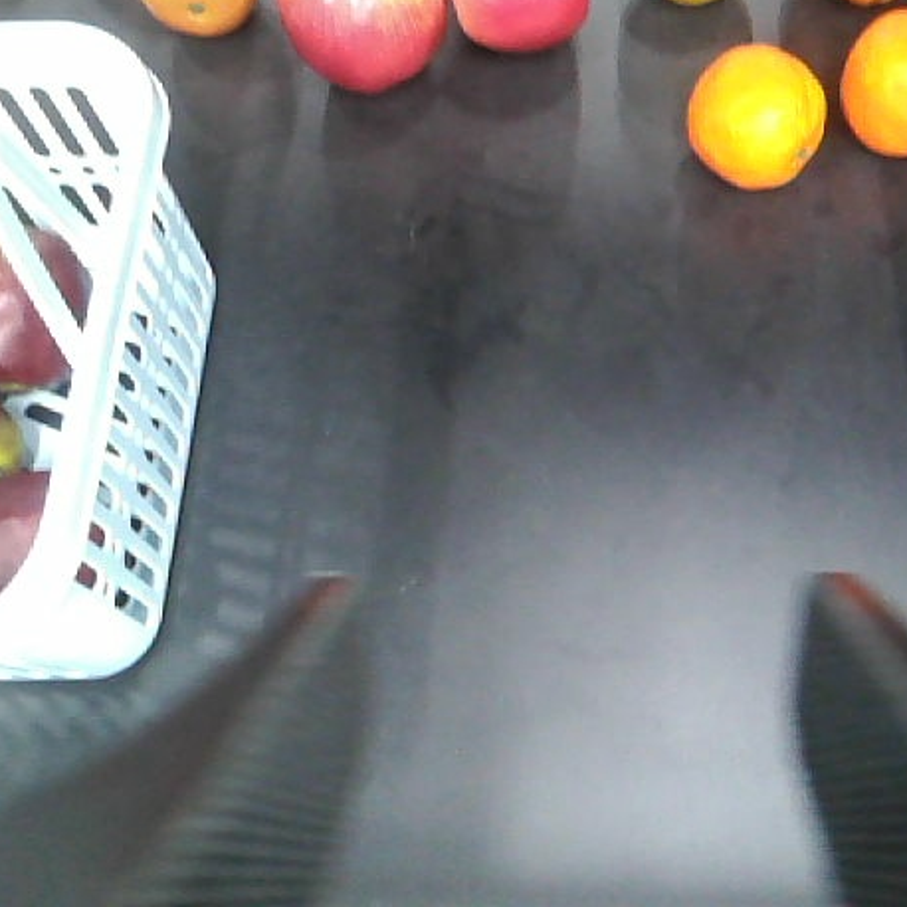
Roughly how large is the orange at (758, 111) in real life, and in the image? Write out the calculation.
Actual span ≈ 7.0 cm
Edge pixels: (715, 171), (797, 58)
Span in pixels = √((797 - 715)² + (171 - 58)²) = 140 px
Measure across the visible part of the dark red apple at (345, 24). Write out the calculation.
Actual span ≈ 8.8 cm
Edge pixels: (284, 24), (444, 24)
Span in pixels = 444 - 284 = 160 px
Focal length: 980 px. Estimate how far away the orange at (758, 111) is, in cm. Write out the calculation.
Distance from the camera = focal length · actual span / span in pixels = 980 · 7.0 / 140 = 49.0 cm
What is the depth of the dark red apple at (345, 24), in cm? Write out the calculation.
Distance from the camera = focal length · actual span / span in pixels = 980 · 8.8 / 160 = 53.9 cm
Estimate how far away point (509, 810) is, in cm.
42.7
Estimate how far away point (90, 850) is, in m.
0.063
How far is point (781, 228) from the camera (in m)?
0.550
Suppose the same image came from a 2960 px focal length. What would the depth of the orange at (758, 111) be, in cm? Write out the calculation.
Distance from the camera = focal length · actual span / span in pixels = 2960 · 7.0 / 140 = 148.0 cm
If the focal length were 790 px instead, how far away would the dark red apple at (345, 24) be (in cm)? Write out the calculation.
Distance from the camera = focal length · actual span / span in pixels = 790 · 8.8 / 160 = 43.5 cm
